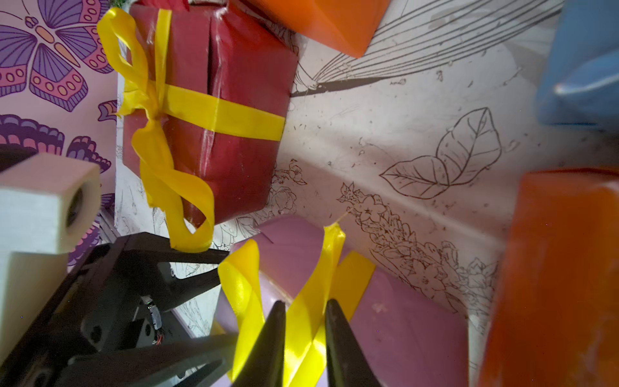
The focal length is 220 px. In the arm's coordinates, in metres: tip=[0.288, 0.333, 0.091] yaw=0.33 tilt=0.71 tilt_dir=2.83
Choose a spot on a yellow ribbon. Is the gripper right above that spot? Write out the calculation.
Yellow ribbon: at (340, 282)
Spot straight below the gripper: (305, 313)
Gap right in the picture ≈ 0.001 m
Gap up in the picture ≈ 0.000 m
Picture right, in the arm's axes = (cos(yaw), sin(yaw)) = (cos(0.33), sin(0.33)) = (0.946, 0.324)
Picture up, in the arm's axes = (-sin(yaw), cos(yaw)) = (-0.324, 0.946)
Move = gap right × picture right + gap up × picture up = 0.001 × (0.946, 0.324) + 0.000 × (-0.324, 0.946) = (0.001, 0.000) m
Target = tip + move = (0.288, 0.333) + (0.001, 0.000) = (0.289, 0.333) m
Length of the move = √(0.001² + 0.000²) = 0.001 m
Lined up (within 0.02 m)? 0.001 < 0.02, so yes
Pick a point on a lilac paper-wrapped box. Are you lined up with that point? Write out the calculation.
Lilac paper-wrapped box: at (411, 336)
Spot straight below the gripper: (305, 313)
Gap right in the picture ≈ 0.037 m
Gap up in the picture ≈ -0.017 m
Picture right, in the arm's axes = (cos(yaw), sin(yaw)) = (cos(0.33), sin(0.33)) = (0.946, 0.324)
Picture up, in the arm's axes = (-sin(yaw), cos(yaw)) = (-0.324, 0.946)
Move = gap right × picture right + gap up × picture up = 0.037 × (0.946, 0.324) + (-0.017) × (-0.324, 0.946) = (0.041, -0.004) m
Target = tip + move = (0.288, 0.333) + (0.041, -0.004) = (0.329, 0.329) m
Length of the move = √(0.041² + (-0.004)²) = 0.041 m
Lined up (within 0.02 m)? 0.041 ≥ 0.02, so no
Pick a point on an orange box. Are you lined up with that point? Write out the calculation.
Orange box: at (340, 23)
Spot straight below the gripper: (305, 313)
Gap right in the picture ≈ -0.004 m
Gap up in the picture ≈ 0.133 m
Picture right, in the arm's axes = (cos(yaw), sin(yaw)) = (cos(0.33), sin(0.33)) = (0.946, 0.324)
Picture up, in the arm's axes = (-sin(yaw), cos(yaw)) = (-0.324, 0.946)
Move = gap right × picture right + gap up × picture up = -0.004 × (0.946, 0.324) + 0.133 × (-0.324, 0.946) = (-0.047, 0.125) m
Target = tip + move = (0.288, 0.333) + (-0.047, 0.125) = (0.241, 0.458) m
Length of the move = √((-0.047)² + 0.125²) = 0.134 m
Lined up (within 0.02 m)? 0.134 ≥ 0.02, so no
